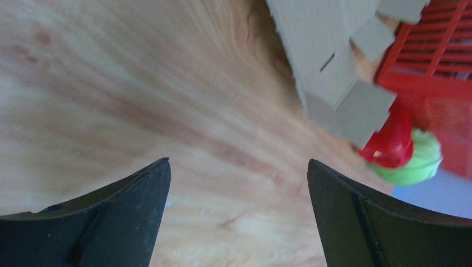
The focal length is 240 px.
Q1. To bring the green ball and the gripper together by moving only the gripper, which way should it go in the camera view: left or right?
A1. right

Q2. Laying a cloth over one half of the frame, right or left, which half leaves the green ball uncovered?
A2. left

